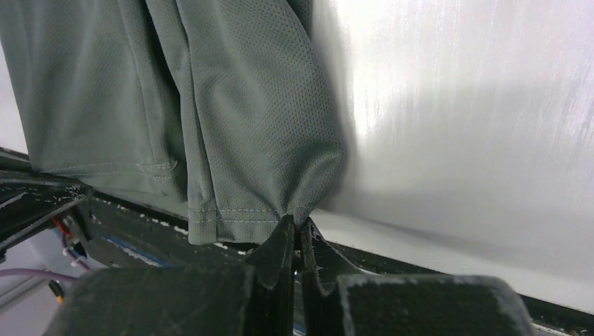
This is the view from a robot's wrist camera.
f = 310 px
Identify the one closer to the camera: the spot at pixel (426, 24) or the spot at pixel (45, 249).
The spot at pixel (426, 24).
Less than 2 in from the camera: is that where the spot at pixel (332, 149) is? Reply YES or NO.
NO.
How far would I have to move to get from the spot at pixel (332, 149) to the spot at pixel (66, 96) in a straight line? Roughly is fine.
7 in.
how far between the spot at pixel (47, 321) and the spot at pixel (162, 66)
Roughly is fine.
34 in.
Depth of the spot at pixel (66, 96) minus depth of the spot at pixel (162, 66)? Roughly is fine.
2 in.
Need depth of the spot at pixel (320, 176) from the camera. Roughly is fine.
5 in.
